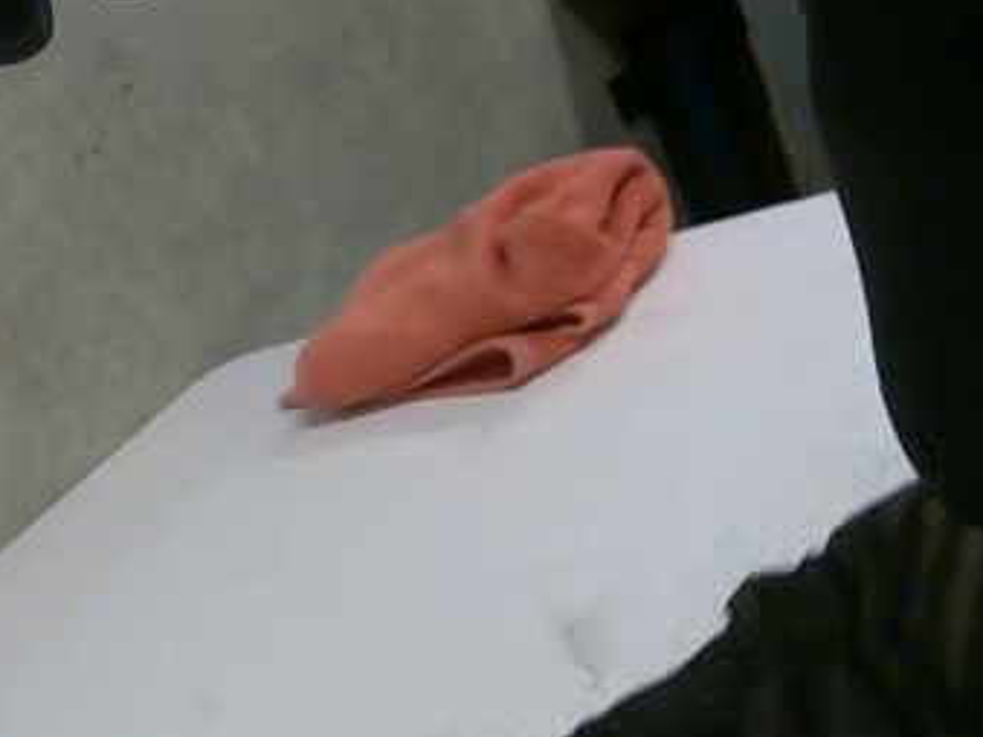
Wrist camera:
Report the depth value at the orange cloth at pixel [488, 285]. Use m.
0.630
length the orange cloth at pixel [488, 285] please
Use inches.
10.1
